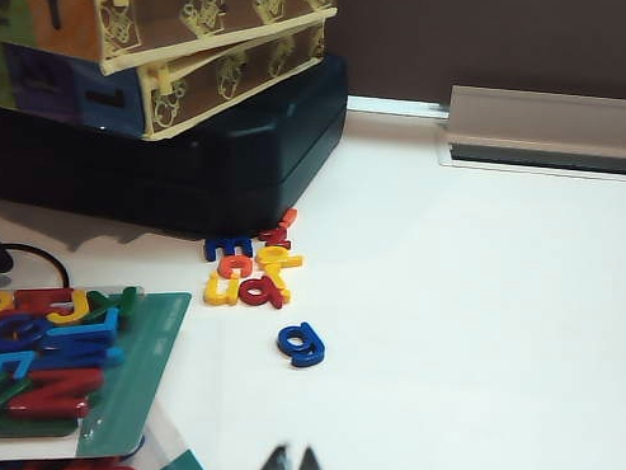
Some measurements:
What depth does the camera see the single blue letter at x=301, y=343 at? (in centimetres) Number only.
=> 34.4
Compute the depth of the bare white tabletop at x=503, y=355 in camera coordinates. (in centimetres) Number only.
=> 34.1
Estimate the camera's range to the spot at x=434, y=290. (in centimetres) Number only.
=> 39.8
which one is more distant the spot at x=445, y=147 or the spot at x=356, y=418
=> spot at x=445, y=147
the spot at x=611, y=454 or the spot at x=160, y=273 nearer to camera
=> spot at x=611, y=454
